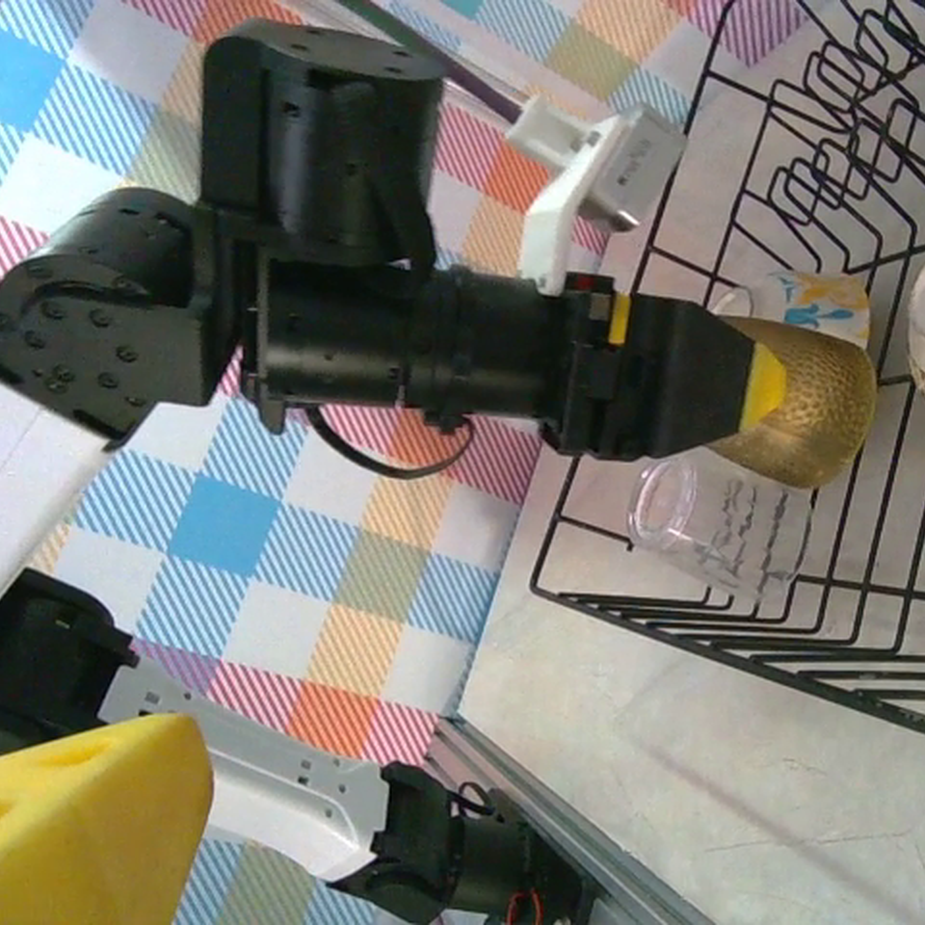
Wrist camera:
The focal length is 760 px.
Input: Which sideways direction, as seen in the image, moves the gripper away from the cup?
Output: left
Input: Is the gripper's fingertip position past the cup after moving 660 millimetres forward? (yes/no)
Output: yes
